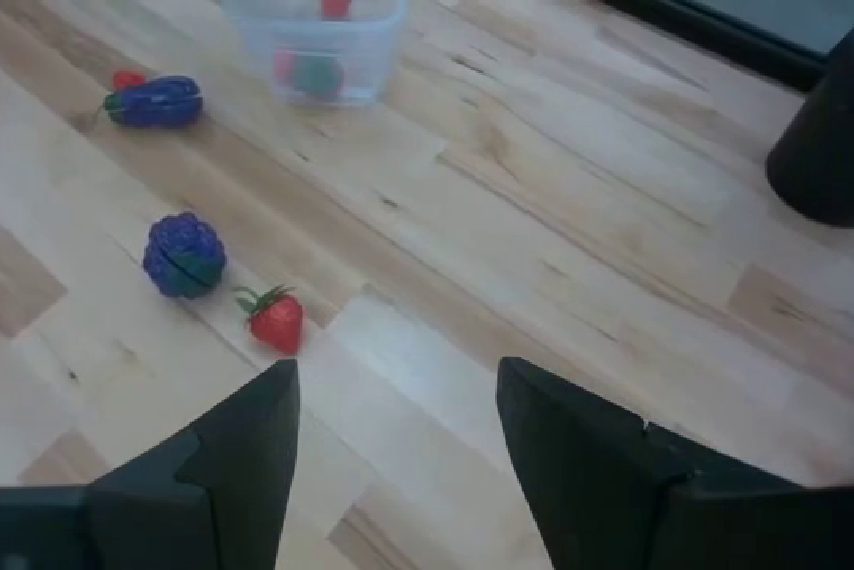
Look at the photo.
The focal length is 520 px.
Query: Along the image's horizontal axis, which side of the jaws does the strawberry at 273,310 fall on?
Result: left
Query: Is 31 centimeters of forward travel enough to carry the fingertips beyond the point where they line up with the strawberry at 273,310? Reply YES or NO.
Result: YES
